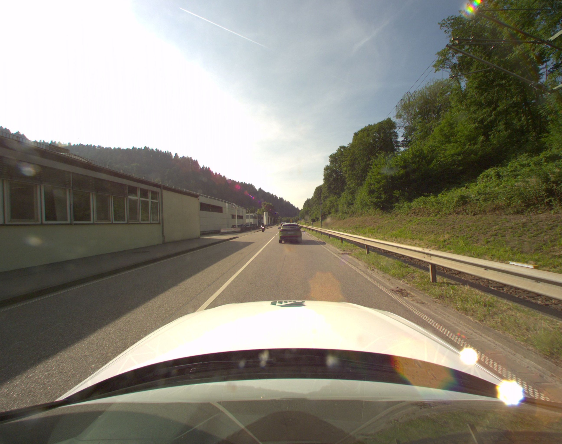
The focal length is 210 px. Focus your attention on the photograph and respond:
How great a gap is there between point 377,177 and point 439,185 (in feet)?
24.7

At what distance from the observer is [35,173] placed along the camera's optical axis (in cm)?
748

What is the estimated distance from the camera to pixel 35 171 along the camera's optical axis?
7.46 meters

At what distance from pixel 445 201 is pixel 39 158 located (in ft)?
92.3

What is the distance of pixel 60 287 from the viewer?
5.08m

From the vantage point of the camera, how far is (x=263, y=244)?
15.2 m

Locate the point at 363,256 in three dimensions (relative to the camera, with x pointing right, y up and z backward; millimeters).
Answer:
(3022, -1353, -8120)

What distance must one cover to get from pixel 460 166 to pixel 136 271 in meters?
33.8

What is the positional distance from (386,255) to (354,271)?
258 cm

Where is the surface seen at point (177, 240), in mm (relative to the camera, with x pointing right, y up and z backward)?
(-8646, -1567, -16921)

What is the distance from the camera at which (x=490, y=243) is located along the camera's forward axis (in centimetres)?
1185

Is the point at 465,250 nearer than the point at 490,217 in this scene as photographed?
Yes

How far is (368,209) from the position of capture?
37.9m

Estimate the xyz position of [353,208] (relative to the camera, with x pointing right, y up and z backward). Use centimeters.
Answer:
(1509, 263, -4595)

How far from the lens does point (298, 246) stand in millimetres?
13729

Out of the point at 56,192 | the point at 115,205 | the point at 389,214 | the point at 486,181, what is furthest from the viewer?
the point at 389,214

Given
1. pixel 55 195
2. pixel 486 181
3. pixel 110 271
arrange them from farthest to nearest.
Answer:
1. pixel 486 181
2. pixel 55 195
3. pixel 110 271

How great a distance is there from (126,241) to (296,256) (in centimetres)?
963

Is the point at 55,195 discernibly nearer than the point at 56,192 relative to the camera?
No

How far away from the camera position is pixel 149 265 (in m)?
8.01

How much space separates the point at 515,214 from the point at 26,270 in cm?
2392

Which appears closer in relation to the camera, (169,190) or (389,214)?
(169,190)

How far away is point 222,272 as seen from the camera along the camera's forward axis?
6.68m
